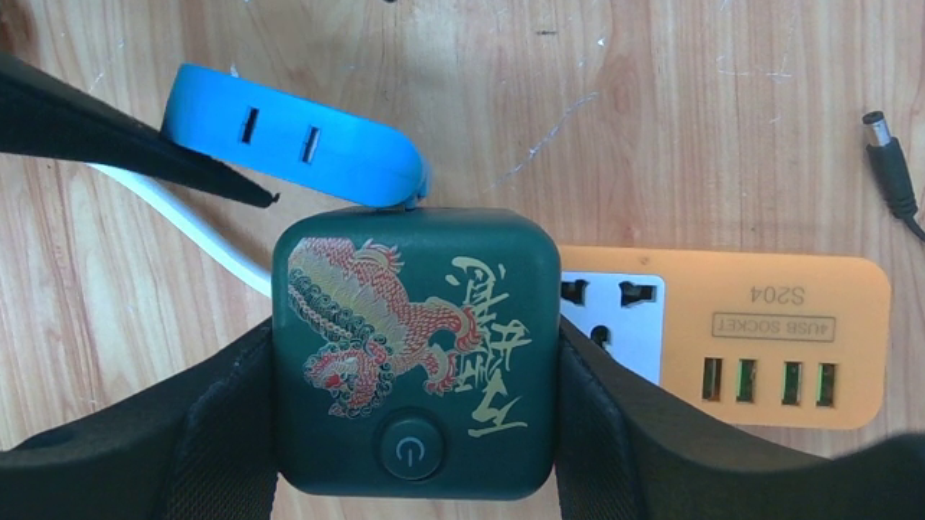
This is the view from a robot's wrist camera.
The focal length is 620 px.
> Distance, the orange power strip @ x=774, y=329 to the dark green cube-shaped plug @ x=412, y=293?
Approximately 11.4 cm.
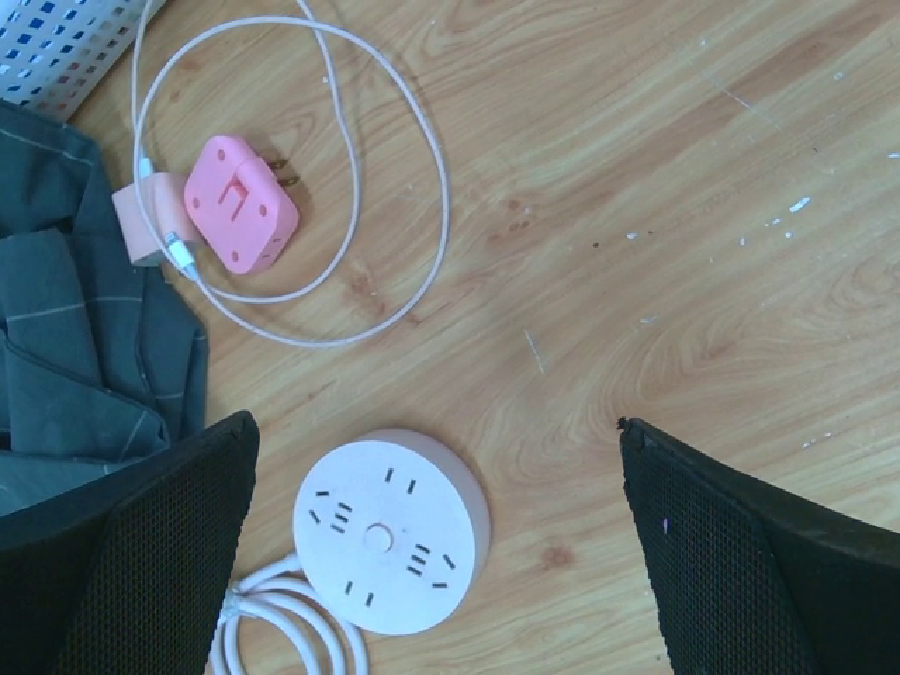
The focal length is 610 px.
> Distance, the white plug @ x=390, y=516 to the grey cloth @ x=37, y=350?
Approximately 20.1 cm.
